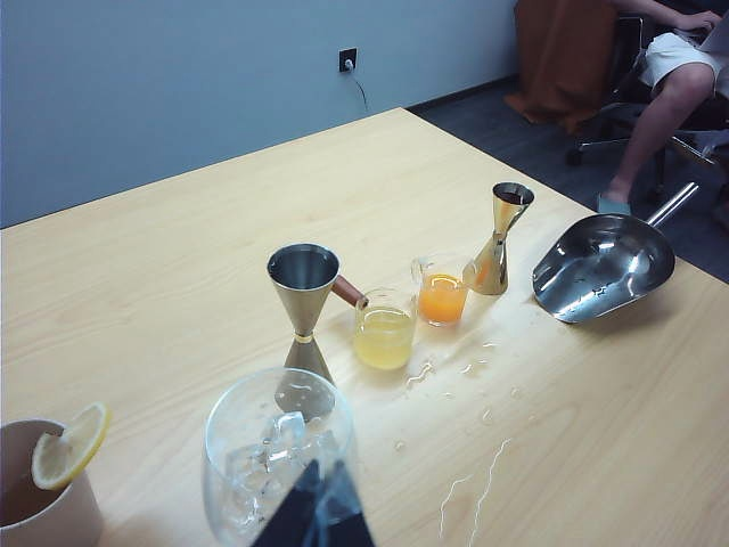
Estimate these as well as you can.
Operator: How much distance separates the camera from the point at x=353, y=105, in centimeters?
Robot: 241.0 centimeters
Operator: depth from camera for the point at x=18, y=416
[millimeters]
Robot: 441 millimeters
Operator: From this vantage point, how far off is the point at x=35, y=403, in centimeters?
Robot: 45.2 centimeters
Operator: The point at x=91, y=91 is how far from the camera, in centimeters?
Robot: 160.7 centimeters
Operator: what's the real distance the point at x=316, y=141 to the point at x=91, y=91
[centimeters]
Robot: 114.2 centimeters
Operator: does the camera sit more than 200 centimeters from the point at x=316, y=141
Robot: No
